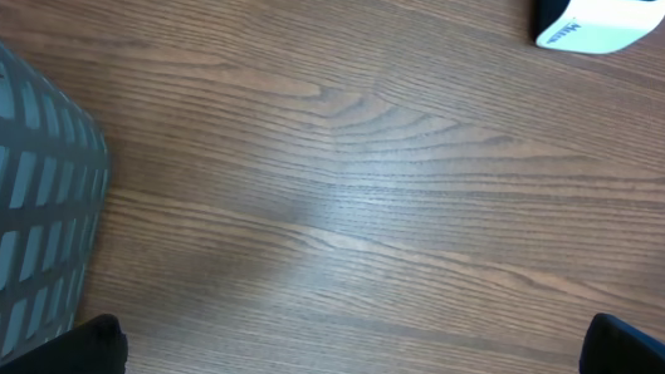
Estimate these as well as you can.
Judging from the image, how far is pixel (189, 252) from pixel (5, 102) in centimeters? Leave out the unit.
20.8
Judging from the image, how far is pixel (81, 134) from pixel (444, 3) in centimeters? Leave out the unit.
32.0
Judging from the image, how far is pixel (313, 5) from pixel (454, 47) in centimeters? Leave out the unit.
13.4
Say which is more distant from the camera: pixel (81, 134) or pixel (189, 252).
pixel (189, 252)
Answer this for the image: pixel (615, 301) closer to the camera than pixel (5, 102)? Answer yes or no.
no
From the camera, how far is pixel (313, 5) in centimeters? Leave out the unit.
36.0
